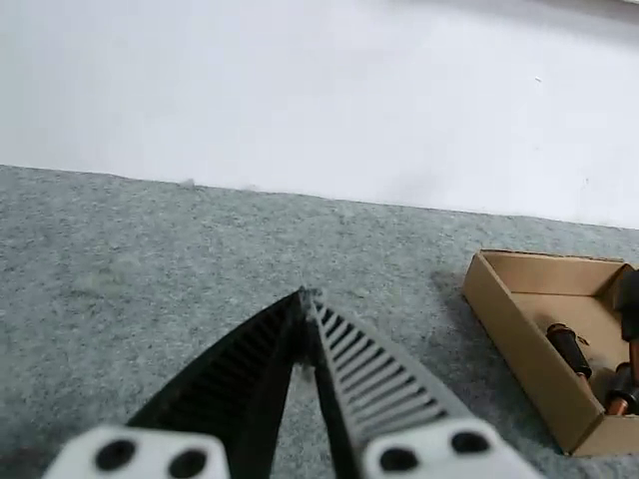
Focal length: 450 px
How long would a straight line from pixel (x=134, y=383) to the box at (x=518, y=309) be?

Around 9.7 inches.

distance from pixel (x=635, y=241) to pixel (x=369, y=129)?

14.2 inches or so.

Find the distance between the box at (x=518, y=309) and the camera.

Somewhere near 12.0 inches.

